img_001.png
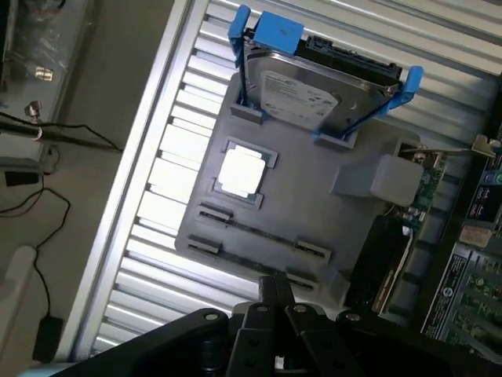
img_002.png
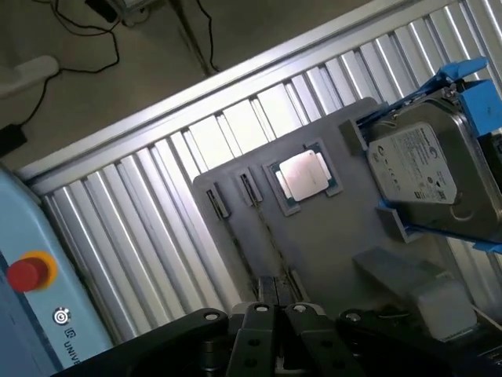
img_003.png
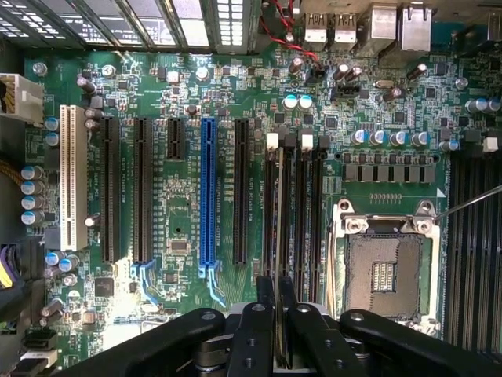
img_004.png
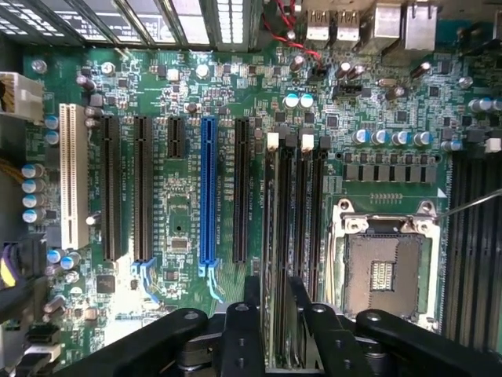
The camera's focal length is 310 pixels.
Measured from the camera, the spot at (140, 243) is 7.6 in away.
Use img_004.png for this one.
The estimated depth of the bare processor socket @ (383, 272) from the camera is 8.0 in.
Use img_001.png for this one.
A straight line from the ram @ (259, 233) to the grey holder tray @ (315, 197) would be 2.8 in long.
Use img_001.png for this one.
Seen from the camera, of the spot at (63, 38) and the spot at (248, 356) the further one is the spot at (63, 38).
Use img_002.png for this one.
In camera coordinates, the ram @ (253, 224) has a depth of 12.5 in.
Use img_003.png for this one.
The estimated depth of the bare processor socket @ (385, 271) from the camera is 8.0 in.
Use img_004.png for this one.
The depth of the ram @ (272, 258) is 7.9 in.
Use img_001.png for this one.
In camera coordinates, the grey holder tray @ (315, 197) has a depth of 13.2 in.
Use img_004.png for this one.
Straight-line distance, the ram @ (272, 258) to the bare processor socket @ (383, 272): 3.0 in.
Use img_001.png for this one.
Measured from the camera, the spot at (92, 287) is 13.8 in away.
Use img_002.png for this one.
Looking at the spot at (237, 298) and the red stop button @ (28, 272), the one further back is the spot at (237, 298).
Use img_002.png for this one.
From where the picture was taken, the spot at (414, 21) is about 12.7 in away.
